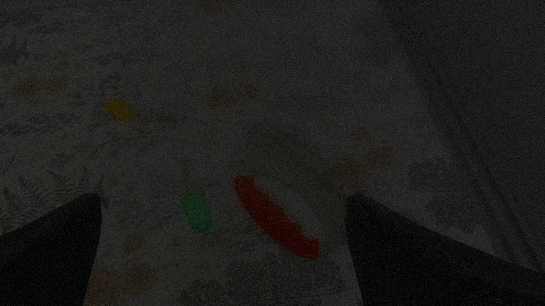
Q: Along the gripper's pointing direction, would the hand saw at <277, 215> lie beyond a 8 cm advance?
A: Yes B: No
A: A: Yes
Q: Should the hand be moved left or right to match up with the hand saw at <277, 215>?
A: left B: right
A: B: right
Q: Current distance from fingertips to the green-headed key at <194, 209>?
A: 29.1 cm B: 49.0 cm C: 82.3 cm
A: A: 29.1 cm
